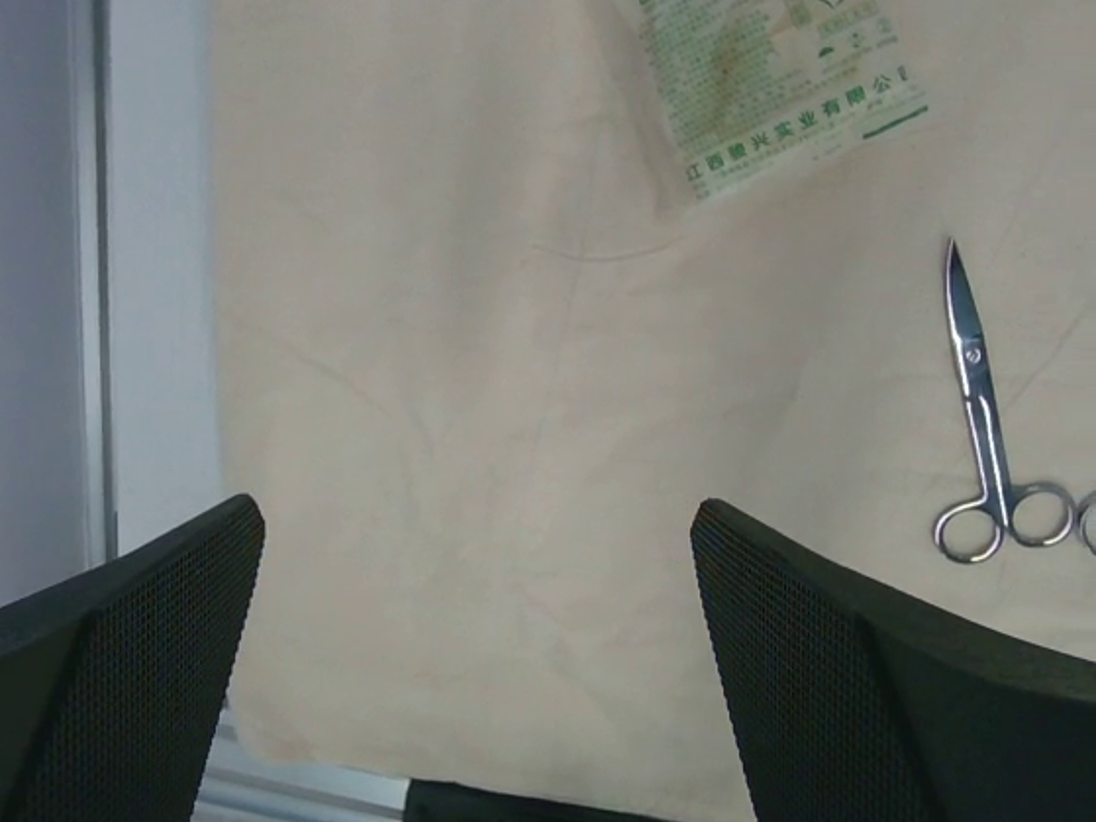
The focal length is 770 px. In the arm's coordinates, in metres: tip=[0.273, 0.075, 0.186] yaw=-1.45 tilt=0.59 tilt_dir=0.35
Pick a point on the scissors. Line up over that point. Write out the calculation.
Scissors: at (1002, 499)
Spot straight below the gripper: (542, 338)
Error right in the picture ≈ 0.188 m
Error up in the picture ≈ -0.059 m
Picture right, in the arm's axes = (cos(yaw), sin(yaw)) = (cos(-1.45), sin(-1.45)) = (0.121, -0.993)
Picture up, in the arm's axes = (-sin(yaw), cos(yaw)) = (0.993, 0.121)
Move = error right · picture right + error up · picture up = 0.188 · (0.121, -0.993) + (-0.059) · (0.993, 0.121) = (-0.036, -0.194) m
Goal = tip + move = (0.273, 0.075) + (-0.036, -0.194) = (0.237, -0.119) m
Distance to move = √((-0.036)² + (-0.194)²) = 0.197 m
Already lined up (within 0.02 m)? 0.197 ≥ 0.02, so no
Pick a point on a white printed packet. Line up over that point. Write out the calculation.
White printed packet: at (753, 50)
Spot straight below the gripper: (542, 338)
Error right in the picture ≈ 0.068 m
Error up in the picture ≈ 0.104 m
Picture right, in the arm's axes = (cos(yaw), sin(yaw)) = (cos(-1.45), sin(-1.45)) = (0.121, -0.993)
Picture up, in the arm's axes = (-sin(yaw), cos(yaw)) = (0.993, 0.121)
Move = error right · picture right + error up · picture up = 0.068 · (0.121, -0.993) + 0.104 · (0.993, 0.121) = (0.111, -0.055) m
Goal = tip + move = (0.273, 0.075) + (0.111, -0.055) = (0.384, 0.020) m
Distance to move = √(0.111² + (-0.055)²) = 0.124 m
Already lined up (within 0.02 m)? 0.124 ≥ 0.02, so no
